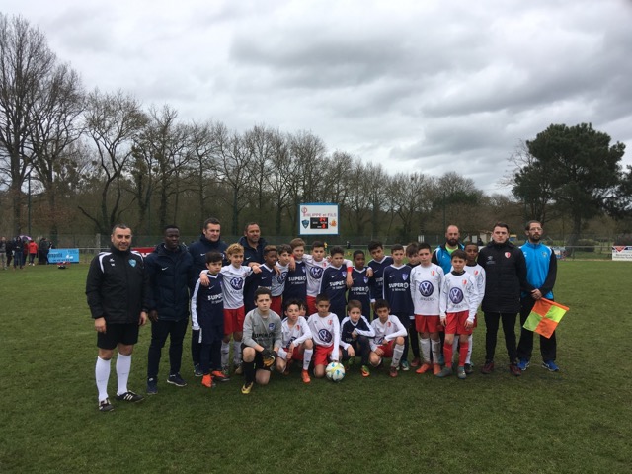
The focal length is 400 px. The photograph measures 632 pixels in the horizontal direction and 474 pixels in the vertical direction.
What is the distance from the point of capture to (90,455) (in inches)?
132

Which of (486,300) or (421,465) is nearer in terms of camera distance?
(421,465)

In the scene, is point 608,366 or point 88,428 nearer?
point 88,428

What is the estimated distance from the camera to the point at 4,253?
69.7 feet

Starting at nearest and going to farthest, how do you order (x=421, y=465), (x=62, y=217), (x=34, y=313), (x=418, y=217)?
(x=421, y=465), (x=34, y=313), (x=62, y=217), (x=418, y=217)

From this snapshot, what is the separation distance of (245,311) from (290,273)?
867 mm

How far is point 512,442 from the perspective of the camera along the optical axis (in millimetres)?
3516

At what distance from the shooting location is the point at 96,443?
354 centimetres

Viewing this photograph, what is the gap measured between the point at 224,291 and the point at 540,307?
4.17 m

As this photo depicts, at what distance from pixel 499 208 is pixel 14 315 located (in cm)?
4913

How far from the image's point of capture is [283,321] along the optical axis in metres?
5.60

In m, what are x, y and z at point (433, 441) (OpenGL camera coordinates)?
(1.03, -1.81, -3.54)

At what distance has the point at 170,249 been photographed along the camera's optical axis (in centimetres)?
474

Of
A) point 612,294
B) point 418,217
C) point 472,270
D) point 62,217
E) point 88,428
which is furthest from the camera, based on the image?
point 418,217

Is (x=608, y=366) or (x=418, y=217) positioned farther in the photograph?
(x=418, y=217)

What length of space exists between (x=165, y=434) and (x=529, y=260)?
4.85 m

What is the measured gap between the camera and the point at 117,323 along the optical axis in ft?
13.8

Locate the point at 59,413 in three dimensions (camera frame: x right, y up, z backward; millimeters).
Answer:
(-2672, -1838, -4176)

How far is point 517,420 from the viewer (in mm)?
3961

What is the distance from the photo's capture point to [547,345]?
5512mm

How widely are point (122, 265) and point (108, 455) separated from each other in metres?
1.82

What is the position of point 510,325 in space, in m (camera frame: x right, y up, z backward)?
(2.55, -1.16, -5.27)

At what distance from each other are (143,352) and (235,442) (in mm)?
3784
